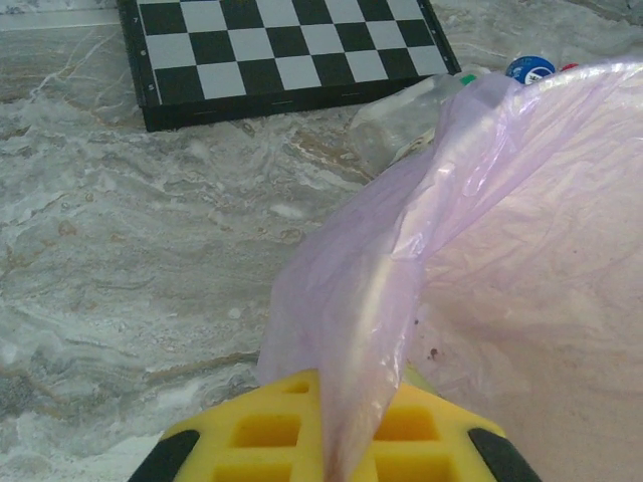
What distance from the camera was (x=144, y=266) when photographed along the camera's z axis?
1.166 ft

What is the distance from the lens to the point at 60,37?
40.4cm

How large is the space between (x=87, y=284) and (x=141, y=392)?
0.341 feet

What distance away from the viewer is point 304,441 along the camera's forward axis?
0.197 ft

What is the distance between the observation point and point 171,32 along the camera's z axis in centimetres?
38.9

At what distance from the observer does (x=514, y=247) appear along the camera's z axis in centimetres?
16.9

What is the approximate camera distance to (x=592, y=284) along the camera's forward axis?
0.18m

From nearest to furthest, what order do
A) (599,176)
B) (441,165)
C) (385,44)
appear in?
(441,165), (599,176), (385,44)

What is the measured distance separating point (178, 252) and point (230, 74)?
18.3cm

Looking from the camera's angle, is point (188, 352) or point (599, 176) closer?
point (599, 176)

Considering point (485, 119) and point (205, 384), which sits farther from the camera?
point (205, 384)

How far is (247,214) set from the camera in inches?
15.48

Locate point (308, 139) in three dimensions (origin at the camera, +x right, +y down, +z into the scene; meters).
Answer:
(-0.019, -0.113, 0.436)

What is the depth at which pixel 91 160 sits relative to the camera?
14.69 inches

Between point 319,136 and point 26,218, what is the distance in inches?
11.48

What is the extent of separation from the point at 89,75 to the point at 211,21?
5.35 inches

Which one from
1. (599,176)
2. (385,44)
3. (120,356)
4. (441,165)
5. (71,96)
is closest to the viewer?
(441,165)

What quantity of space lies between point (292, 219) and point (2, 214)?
0.26m

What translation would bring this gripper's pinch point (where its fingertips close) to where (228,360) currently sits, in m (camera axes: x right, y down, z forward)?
(-0.088, 0.071, 0.255)

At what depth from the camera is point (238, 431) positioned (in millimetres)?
66

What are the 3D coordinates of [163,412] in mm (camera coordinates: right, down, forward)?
(-135, 142, 324)

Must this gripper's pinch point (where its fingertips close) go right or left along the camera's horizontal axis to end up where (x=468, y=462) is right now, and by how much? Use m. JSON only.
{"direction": "right", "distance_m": 0.018}

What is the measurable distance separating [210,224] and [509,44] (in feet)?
1.62

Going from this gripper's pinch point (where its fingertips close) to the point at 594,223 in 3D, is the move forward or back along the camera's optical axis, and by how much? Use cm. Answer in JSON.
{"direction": "forward", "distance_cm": 6.7}

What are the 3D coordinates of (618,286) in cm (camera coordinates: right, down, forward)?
(13.2, 2.0, 17.6)

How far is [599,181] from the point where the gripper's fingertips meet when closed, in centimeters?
12.8
